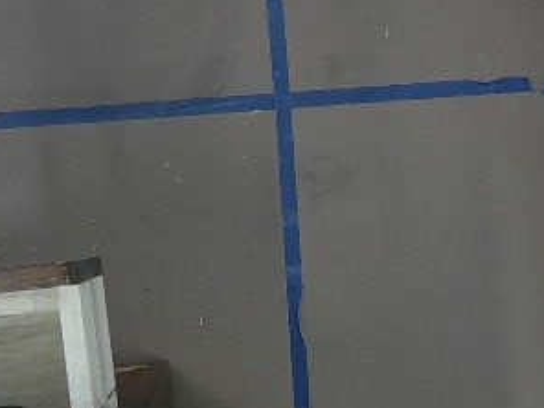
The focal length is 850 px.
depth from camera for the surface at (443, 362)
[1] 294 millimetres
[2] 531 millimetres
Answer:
2
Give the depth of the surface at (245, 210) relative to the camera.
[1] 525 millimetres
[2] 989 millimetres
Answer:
1
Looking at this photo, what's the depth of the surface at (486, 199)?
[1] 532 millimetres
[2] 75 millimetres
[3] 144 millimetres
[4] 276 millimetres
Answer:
1
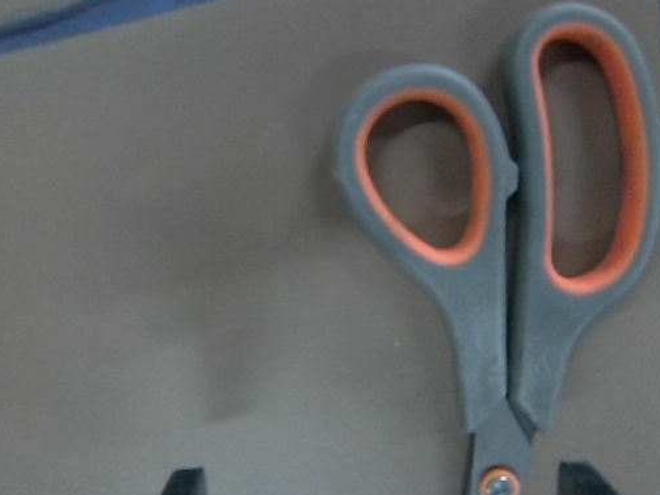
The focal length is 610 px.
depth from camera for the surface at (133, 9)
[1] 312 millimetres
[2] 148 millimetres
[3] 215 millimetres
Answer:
2
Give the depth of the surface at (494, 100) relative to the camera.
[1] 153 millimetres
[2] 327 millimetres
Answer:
1
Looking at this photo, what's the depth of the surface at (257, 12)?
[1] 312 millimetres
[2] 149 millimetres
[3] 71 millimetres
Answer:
2
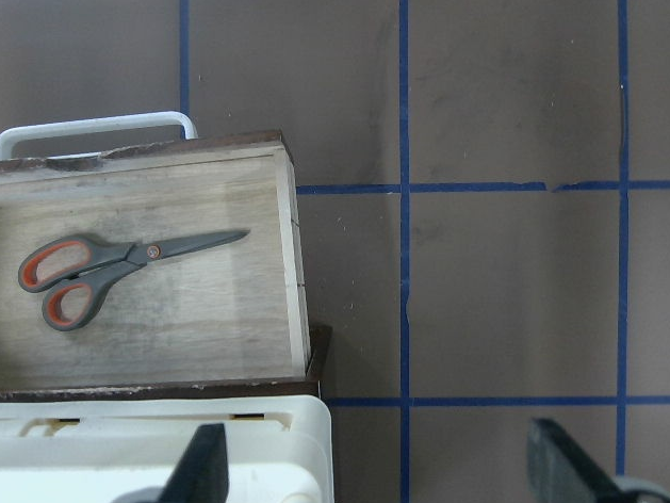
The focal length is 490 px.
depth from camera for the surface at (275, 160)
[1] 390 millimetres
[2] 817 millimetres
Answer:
1
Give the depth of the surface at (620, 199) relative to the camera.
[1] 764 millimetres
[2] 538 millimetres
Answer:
2
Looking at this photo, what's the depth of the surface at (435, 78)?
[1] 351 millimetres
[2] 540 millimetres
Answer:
2
